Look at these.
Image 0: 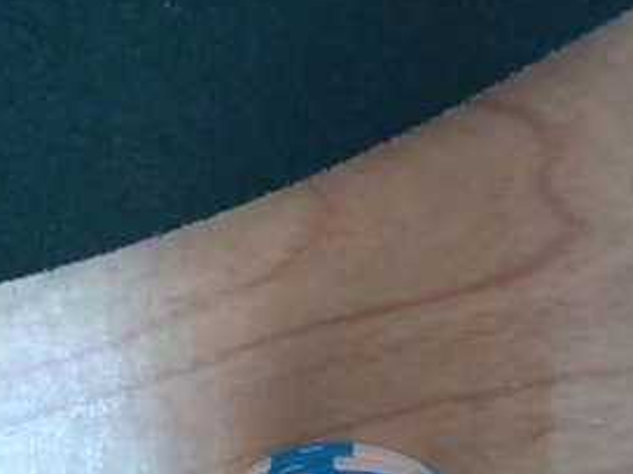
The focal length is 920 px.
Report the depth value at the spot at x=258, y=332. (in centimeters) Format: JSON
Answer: {"estimate_cm": 10.9}
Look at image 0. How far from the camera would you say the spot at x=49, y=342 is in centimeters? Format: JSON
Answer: {"estimate_cm": 11.1}
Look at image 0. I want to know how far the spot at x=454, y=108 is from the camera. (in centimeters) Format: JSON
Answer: {"estimate_cm": 10.2}
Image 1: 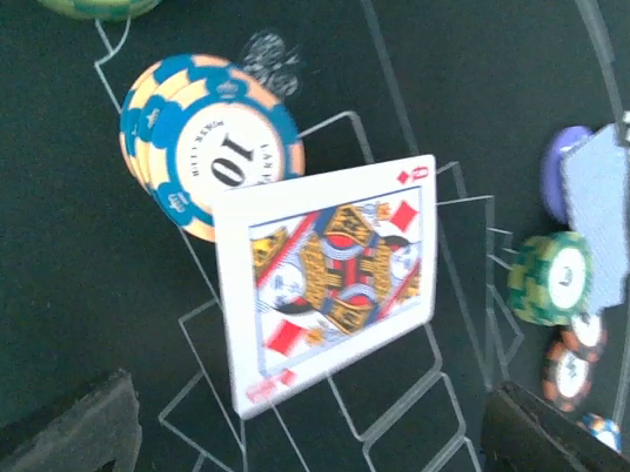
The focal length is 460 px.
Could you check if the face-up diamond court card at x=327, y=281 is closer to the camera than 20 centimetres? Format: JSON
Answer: {"estimate": true}
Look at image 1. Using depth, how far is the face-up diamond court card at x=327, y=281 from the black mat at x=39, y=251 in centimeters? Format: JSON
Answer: {"estimate_cm": 7.4}
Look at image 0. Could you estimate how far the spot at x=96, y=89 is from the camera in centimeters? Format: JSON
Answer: {"estimate_cm": 10.2}
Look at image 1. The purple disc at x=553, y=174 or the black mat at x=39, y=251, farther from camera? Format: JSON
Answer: {"estimate": "purple disc"}
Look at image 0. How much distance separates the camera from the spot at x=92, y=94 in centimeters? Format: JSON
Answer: {"estimate_cm": 10.2}
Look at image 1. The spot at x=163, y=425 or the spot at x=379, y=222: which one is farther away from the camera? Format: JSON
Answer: {"estimate": "spot at x=379, y=222"}
